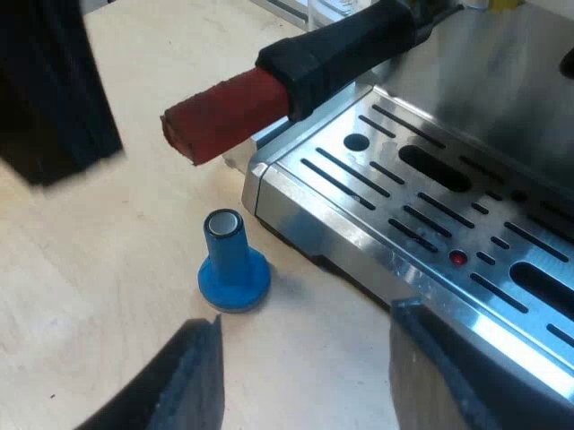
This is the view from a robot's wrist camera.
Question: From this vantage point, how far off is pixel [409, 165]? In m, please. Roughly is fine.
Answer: 0.39 m

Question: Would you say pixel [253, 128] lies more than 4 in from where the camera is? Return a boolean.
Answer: True

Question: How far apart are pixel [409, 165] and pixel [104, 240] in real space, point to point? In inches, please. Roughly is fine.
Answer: 9 in

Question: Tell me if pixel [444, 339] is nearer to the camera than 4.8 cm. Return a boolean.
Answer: False

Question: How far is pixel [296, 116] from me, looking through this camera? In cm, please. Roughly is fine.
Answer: 23 cm

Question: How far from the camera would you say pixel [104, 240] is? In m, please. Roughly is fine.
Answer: 0.42 m

